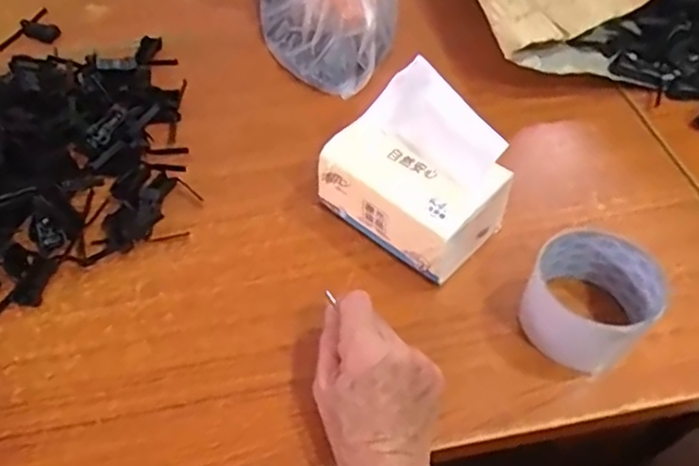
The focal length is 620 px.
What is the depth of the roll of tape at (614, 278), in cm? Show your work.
Edges: (623, 238), (560, 364)
True size ≈ 10.3 cm
Size in pixels = √((623 - 560)² + (364 - 238)²) = 141 px
Depth = focal length · true size / size in pixels = 620 · 10.3 / 141 = 45.3 cm
